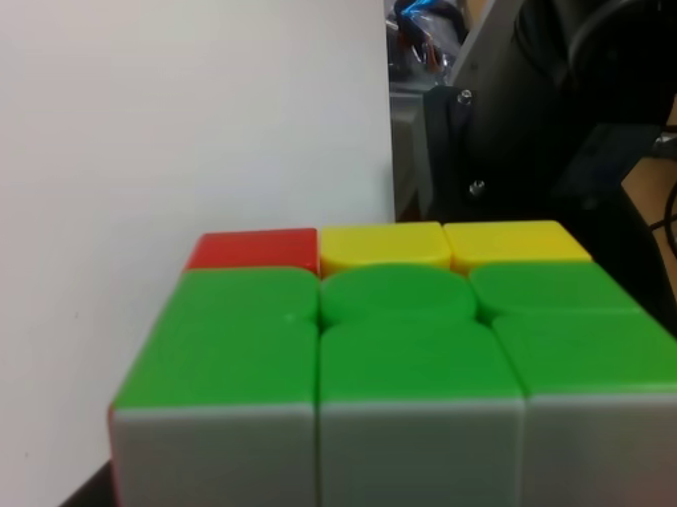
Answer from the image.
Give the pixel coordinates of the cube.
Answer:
410,405
